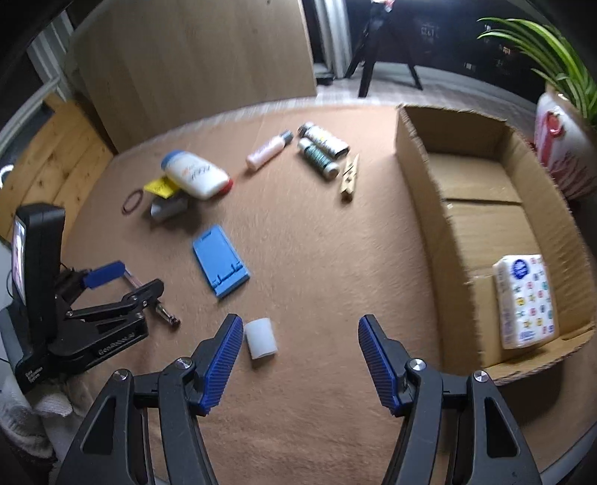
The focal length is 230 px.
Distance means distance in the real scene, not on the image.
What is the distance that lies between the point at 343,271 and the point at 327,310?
35mm

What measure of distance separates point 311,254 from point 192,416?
6.39 inches

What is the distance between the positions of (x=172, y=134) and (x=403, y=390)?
0.543 metres

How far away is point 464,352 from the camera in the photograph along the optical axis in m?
0.102

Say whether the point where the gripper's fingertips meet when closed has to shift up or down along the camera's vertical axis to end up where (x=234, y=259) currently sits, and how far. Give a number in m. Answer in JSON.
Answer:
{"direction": "up", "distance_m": 0.035}

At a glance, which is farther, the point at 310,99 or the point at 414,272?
the point at 310,99

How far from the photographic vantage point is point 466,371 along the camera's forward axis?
0.314 ft

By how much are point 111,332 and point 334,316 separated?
17.0 cm

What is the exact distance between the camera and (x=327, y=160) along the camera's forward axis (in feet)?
0.745

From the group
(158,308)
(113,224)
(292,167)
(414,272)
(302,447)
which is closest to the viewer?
(302,447)

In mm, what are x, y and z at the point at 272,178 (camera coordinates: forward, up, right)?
(250, 91, -31)

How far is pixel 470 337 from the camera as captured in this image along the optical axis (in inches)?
3.80

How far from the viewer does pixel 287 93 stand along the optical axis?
1.094 feet

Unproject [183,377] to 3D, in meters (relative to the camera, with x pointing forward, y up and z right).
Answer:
(0.065, -0.041, -0.040)

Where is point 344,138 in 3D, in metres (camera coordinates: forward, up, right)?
(0.260, 0.151, 0.057)

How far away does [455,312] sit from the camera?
0.119 metres

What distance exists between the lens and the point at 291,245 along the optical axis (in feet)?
0.680

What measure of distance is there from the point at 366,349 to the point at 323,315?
0.246ft

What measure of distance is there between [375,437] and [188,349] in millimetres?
175

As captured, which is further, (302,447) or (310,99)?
(310,99)

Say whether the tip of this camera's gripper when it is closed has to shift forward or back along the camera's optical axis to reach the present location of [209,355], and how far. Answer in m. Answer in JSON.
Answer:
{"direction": "back", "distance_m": 0.049}

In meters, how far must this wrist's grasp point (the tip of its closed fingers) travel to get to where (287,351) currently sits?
0.053

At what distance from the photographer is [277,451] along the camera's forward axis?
131mm

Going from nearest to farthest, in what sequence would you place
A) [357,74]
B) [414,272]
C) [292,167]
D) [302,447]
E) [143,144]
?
[302,447] → [414,272] → [292,167] → [357,74] → [143,144]

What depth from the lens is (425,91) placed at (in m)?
0.306

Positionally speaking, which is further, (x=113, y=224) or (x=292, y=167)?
(x=113, y=224)

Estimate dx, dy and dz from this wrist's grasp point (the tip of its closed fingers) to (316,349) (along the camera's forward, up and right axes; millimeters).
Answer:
(35, -32, 12)
